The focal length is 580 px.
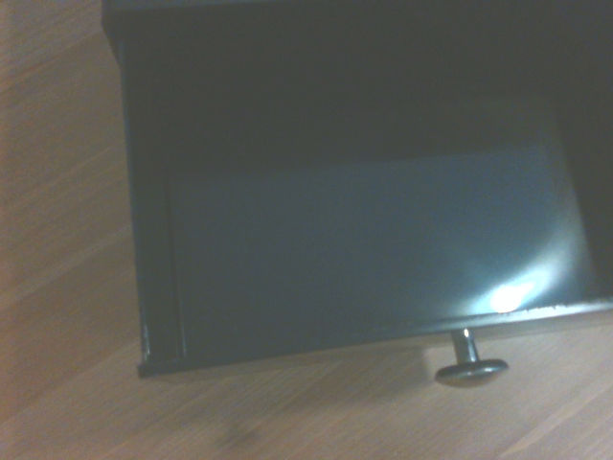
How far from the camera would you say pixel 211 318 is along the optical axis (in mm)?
268

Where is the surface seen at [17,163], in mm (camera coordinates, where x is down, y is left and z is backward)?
(-37, 145, -296)

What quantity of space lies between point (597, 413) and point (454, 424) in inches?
2.76

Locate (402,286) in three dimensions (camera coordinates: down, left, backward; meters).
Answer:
(0.023, -0.046, -0.272)

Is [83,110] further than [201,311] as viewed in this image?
Yes

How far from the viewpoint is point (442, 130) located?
28.5 cm

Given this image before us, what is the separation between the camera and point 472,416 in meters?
0.28

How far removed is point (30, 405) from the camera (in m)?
0.27

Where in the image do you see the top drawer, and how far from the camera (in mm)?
(354, 220), 277 mm

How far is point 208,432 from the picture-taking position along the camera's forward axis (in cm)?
26.6

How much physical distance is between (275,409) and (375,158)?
5.07 inches

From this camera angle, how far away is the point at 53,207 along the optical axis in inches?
11.45

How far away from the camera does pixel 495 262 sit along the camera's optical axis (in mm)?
276

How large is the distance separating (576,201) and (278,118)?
14.9 cm

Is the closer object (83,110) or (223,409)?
(223,409)

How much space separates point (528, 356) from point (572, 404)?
0.03 m

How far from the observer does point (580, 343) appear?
0.948ft
